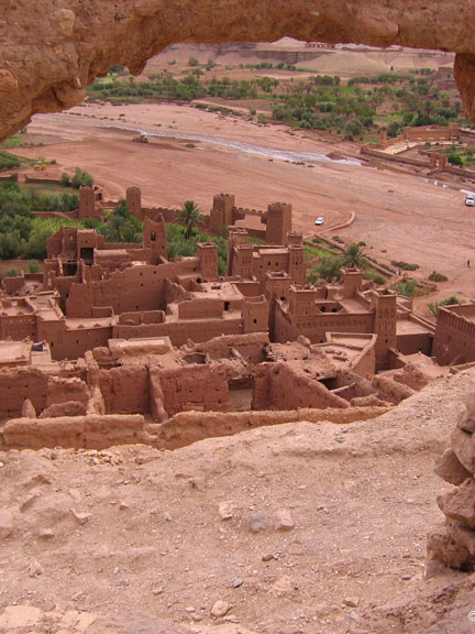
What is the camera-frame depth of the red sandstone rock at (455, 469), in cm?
659.4
